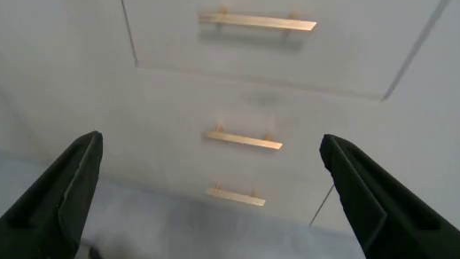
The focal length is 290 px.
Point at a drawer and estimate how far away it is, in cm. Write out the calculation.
Location: (342, 58)
Opposite edges: (133, 44), (414, 44)
Size in the image = 414 - 133 = 281 px
Physical size ~ 36.8 cm
Depth = focal length * physical size / size in the image = 290 * 36.8 / 281 = 38.0 cm
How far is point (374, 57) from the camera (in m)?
0.35
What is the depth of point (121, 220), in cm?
89.2
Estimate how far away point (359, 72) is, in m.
0.37
